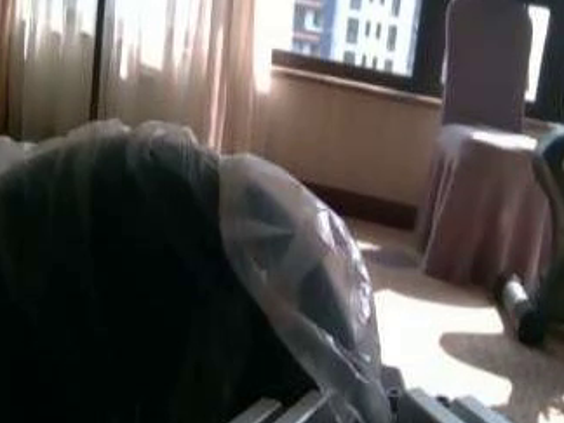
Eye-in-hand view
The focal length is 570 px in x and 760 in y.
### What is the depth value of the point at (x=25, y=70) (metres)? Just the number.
2.83

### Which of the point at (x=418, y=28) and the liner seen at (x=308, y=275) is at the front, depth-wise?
liner seen at (x=308, y=275)

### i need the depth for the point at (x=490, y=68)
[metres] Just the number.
2.48

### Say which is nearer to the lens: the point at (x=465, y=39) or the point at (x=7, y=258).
point at (x=7, y=258)

